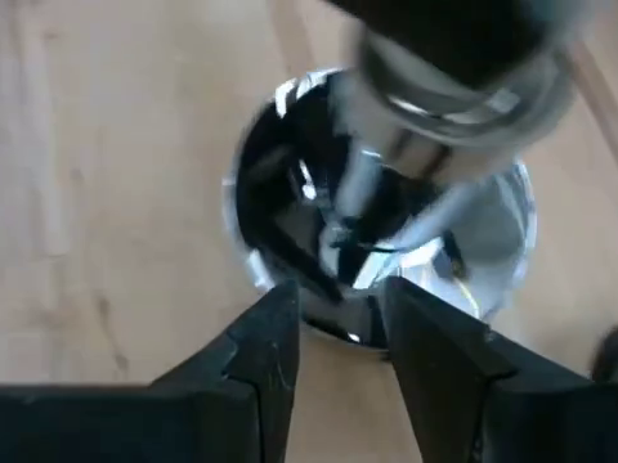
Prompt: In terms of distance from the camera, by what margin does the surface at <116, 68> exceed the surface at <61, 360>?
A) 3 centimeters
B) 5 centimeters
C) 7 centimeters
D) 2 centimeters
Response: A

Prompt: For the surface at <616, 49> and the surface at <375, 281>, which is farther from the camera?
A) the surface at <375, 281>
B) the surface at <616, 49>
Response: B

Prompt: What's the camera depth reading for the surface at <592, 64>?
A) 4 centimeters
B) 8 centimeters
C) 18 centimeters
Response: C

